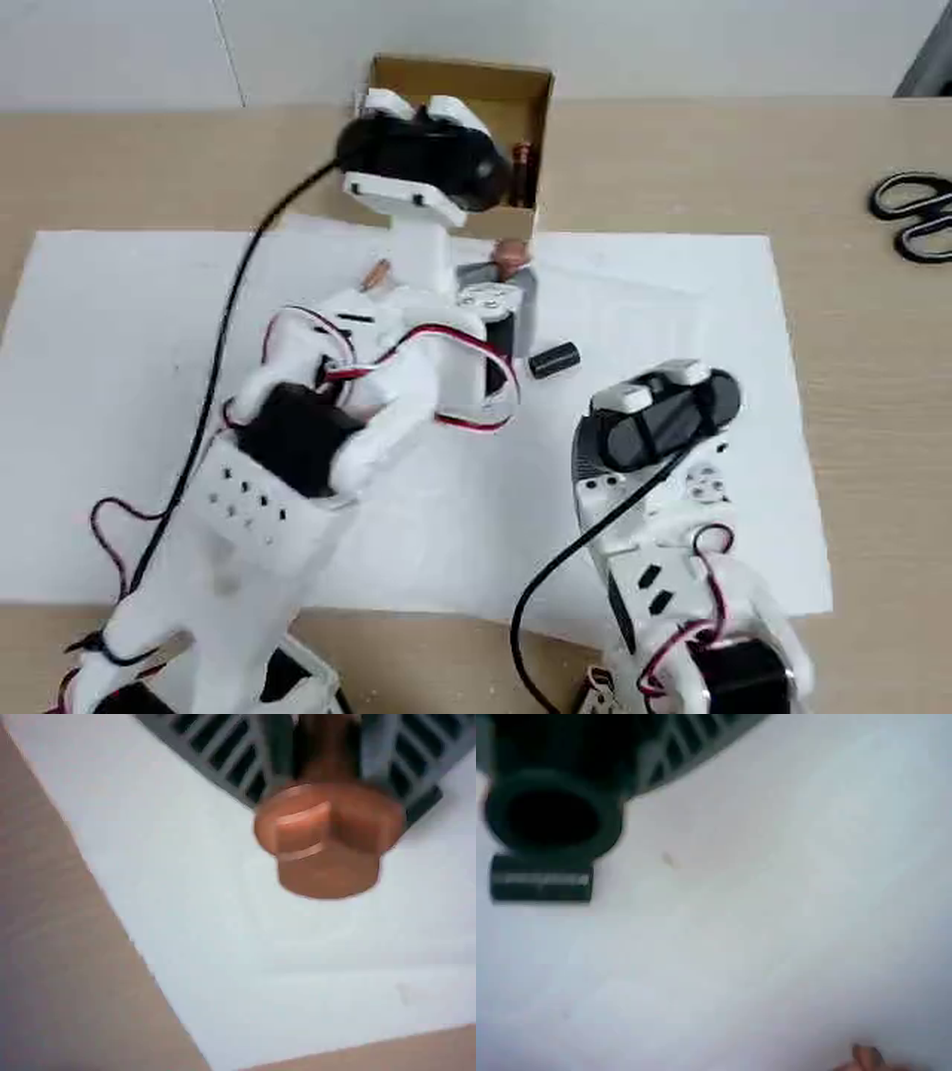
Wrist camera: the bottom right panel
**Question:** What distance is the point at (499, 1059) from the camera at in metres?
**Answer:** 0.211 m

